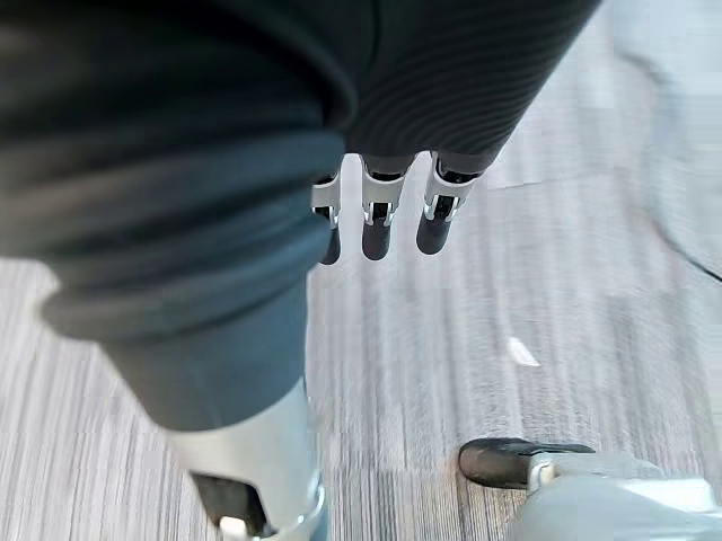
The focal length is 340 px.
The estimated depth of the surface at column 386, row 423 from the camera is 23 inches.
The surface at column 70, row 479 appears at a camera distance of 30 inches.
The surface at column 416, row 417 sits 23 inches from the camera.
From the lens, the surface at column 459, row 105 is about 3 inches away.
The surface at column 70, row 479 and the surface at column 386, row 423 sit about 30 inches from each other.
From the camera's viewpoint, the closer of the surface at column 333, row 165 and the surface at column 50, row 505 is the surface at column 333, row 165.
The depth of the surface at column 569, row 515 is 8 inches.
